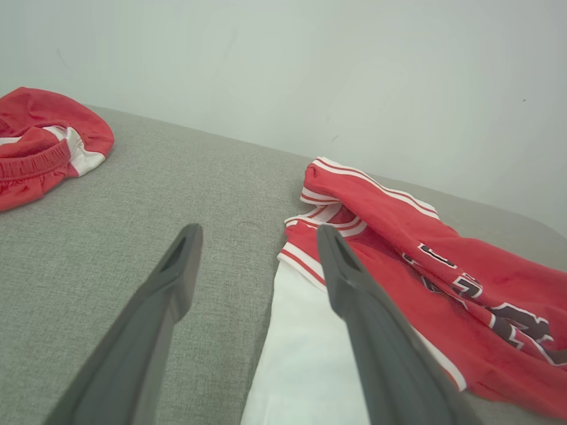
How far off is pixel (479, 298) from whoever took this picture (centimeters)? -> It's 24.9 cm away.
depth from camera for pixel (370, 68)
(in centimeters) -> Maybe 62.3 cm.
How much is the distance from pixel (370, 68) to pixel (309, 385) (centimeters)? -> It's about 62.5 cm.
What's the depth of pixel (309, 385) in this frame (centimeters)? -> It's about 17.4 cm away.
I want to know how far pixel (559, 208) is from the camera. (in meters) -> I'd estimate 0.877 m.
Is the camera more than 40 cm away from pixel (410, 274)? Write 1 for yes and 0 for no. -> 0
